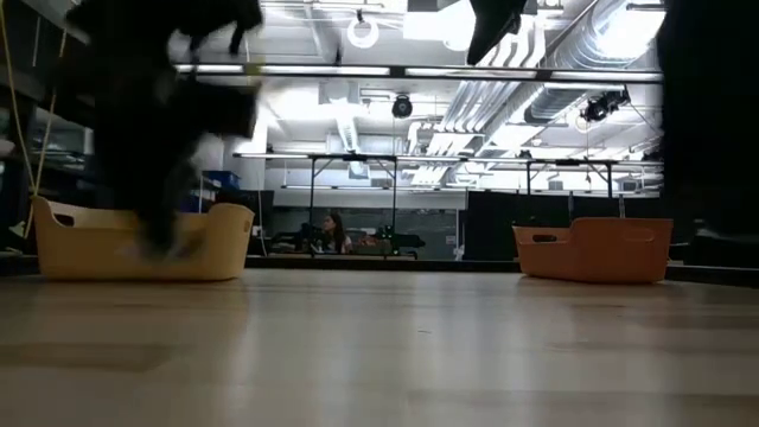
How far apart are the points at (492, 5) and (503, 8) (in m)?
0.014
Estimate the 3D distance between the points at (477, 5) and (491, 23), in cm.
2.8
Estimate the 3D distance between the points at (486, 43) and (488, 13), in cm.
3.6
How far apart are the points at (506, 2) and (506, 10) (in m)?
0.008
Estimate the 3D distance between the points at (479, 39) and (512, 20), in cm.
5.1
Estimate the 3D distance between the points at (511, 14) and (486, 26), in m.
0.032
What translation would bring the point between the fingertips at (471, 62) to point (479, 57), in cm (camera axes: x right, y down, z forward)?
1.0, -0.4, -0.5
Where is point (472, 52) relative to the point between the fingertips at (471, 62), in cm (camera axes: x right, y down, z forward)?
0.0, -0.9, -0.8
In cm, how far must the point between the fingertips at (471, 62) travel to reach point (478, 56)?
1.3
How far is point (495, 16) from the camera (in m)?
0.492
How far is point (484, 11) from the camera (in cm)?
49.5
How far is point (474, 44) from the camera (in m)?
0.508
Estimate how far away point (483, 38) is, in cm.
50.1
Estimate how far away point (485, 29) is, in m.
0.498
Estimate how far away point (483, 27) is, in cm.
49.9
